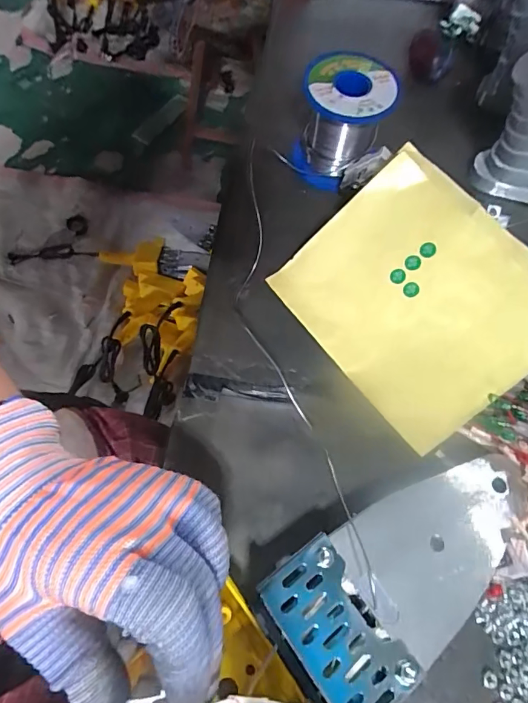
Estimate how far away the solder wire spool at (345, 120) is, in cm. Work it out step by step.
Edges: (374, 58), (305, 180)
Real size ≈ 10.3 cm
Apparent size = √((374 - 305)² + (180 - 58)²) = 140 px
Focal length ≈ 440 px
Distance = focal length × real size / apparent size = 440 × 10.3 / 140 = 32.4 cm
